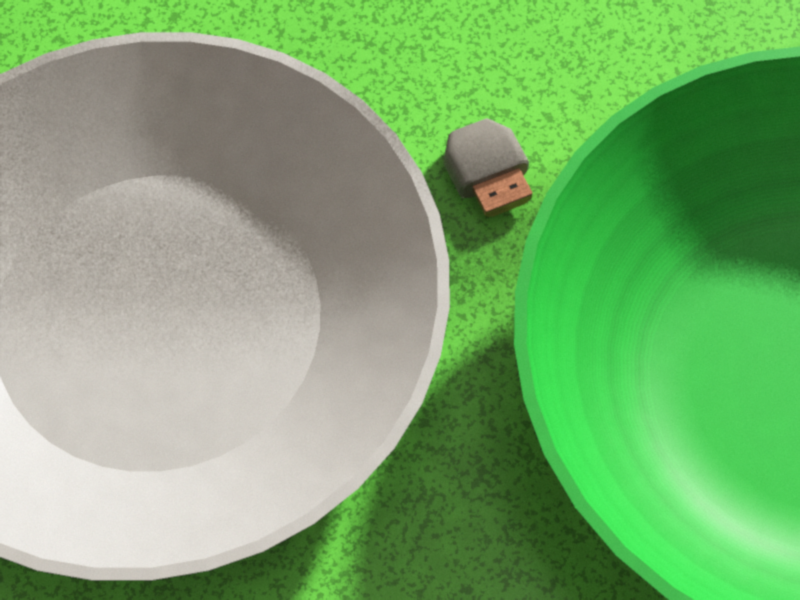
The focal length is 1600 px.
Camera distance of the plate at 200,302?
42.6 centimetres.
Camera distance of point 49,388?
41.6 centimetres.
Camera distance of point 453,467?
41.0 centimetres.
